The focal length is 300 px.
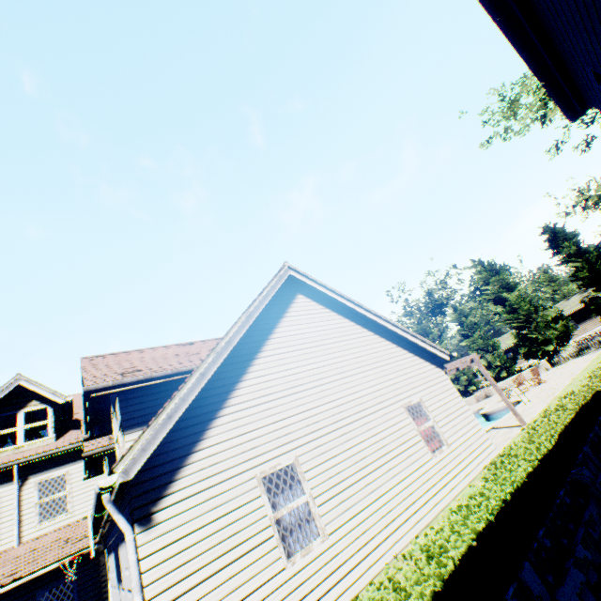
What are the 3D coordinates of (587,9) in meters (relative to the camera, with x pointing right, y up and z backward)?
(3.72, 3.77, -3.90)

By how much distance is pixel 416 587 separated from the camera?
441cm

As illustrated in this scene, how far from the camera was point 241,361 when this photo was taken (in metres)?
7.35

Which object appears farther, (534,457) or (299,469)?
(534,457)

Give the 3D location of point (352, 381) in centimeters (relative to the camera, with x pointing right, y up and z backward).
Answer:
(150, -234, -867)

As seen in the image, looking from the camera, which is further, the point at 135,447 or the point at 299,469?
the point at 299,469

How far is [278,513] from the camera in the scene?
18.7 ft

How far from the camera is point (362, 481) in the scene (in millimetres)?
6938

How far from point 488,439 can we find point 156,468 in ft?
33.2

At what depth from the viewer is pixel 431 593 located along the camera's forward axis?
401 cm

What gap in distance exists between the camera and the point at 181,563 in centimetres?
466

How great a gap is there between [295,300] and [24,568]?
1198cm

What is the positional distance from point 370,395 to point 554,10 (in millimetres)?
8431

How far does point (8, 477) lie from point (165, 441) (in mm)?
10891

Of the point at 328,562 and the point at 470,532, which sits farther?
the point at 328,562

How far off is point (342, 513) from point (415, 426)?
358cm

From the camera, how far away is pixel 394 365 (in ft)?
32.8

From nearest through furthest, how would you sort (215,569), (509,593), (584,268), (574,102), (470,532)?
1. (509,593)
2. (215,569)
3. (470,532)
4. (574,102)
5. (584,268)

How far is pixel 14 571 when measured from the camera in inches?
369

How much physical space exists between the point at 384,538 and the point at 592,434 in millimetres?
4864

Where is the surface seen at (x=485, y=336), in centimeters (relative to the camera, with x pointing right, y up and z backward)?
(2222, -435, -3619)

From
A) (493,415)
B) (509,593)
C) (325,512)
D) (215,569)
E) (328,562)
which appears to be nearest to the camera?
(509,593)

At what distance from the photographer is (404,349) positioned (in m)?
10.8
